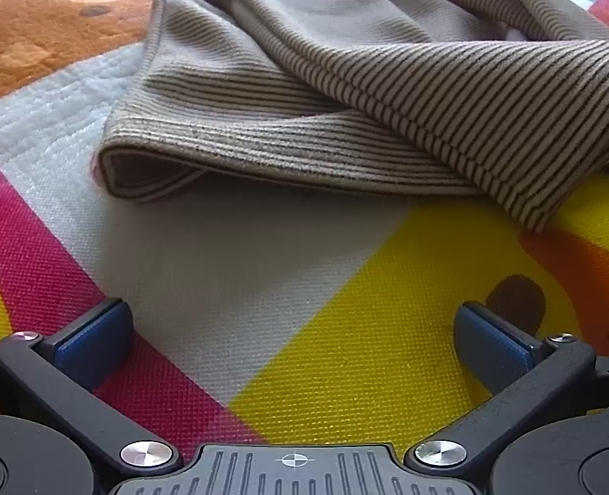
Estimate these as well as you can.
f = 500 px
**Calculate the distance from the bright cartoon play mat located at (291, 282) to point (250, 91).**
Approximately 0.099 metres.

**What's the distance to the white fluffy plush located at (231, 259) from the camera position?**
No white fluffy plush in view, so I can't say.

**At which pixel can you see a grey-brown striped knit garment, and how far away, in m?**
(357, 66), 0.193 metres

